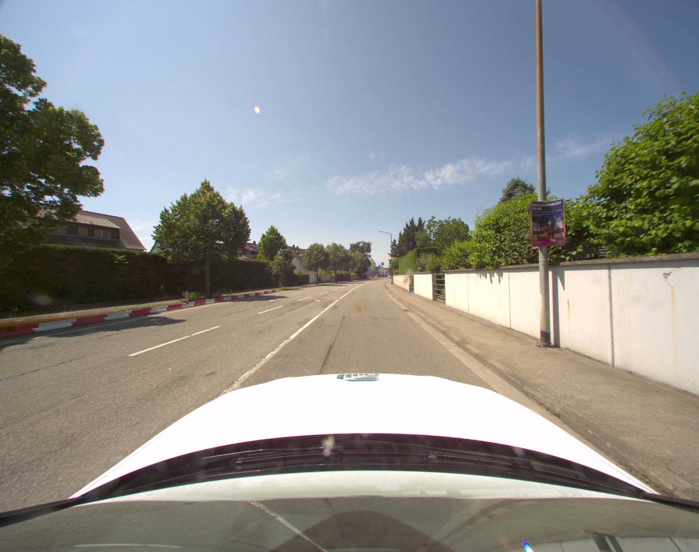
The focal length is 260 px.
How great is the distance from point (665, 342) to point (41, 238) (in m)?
18.4

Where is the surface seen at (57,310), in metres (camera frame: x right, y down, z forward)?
(-16.46, 1.97, 14.48)

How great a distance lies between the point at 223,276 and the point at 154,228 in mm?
9499

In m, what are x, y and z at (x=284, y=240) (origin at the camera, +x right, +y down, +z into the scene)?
(-11.32, -5.42, 42.53)

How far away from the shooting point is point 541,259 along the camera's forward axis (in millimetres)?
5028

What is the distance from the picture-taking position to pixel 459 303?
1022 centimetres

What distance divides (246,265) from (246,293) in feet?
25.0

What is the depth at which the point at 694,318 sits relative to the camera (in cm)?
288

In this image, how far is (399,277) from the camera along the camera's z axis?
32.3m

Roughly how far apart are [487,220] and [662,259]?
431cm

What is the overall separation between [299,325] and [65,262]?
1654 cm

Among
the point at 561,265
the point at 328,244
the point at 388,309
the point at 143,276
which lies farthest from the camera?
the point at 328,244

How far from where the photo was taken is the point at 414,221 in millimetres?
62479

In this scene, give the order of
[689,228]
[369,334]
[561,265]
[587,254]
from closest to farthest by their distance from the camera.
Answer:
[689,228] → [561,265] → [587,254] → [369,334]

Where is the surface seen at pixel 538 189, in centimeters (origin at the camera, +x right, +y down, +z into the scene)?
(356, -163, 505)

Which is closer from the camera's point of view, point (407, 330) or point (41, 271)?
point (407, 330)

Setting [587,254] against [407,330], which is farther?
[407,330]

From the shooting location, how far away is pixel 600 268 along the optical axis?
4.01 m

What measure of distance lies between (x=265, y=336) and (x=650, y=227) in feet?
23.7

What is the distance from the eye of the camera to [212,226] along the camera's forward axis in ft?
60.5

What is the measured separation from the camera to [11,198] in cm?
1108

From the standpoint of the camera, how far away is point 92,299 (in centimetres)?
1645

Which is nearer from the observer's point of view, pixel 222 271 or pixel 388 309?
pixel 388 309
